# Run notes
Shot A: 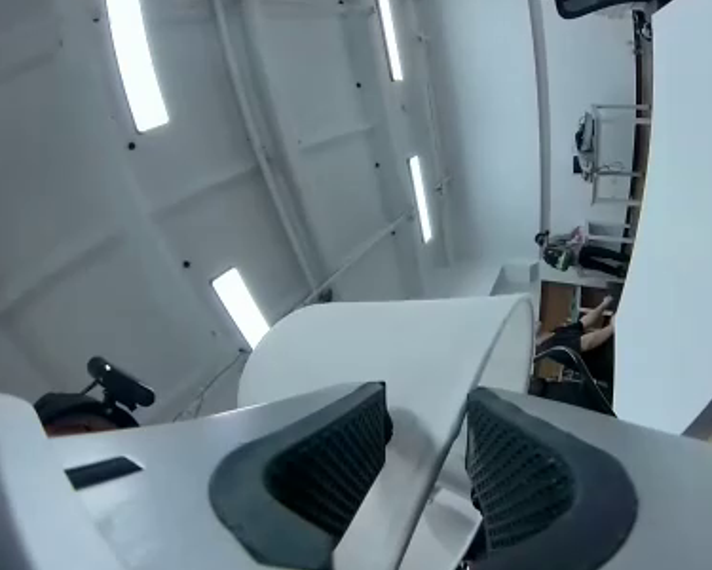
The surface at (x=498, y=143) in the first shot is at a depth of 3.51 metres.
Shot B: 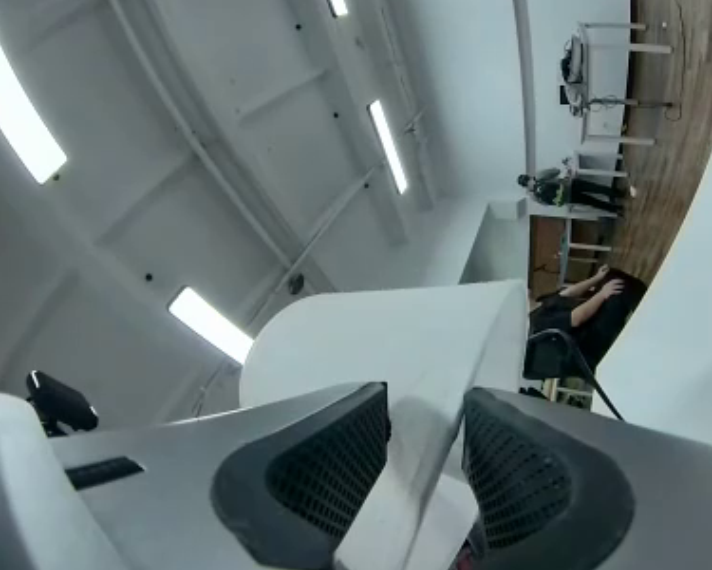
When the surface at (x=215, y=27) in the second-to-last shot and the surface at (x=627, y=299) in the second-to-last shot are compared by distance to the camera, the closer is the surface at (x=627, y=299) in the second-to-last shot.
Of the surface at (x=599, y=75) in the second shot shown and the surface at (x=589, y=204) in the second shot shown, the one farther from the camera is the surface at (x=589, y=204) in the second shot shown.
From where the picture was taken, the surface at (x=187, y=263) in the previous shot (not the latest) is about 2.36 metres away.
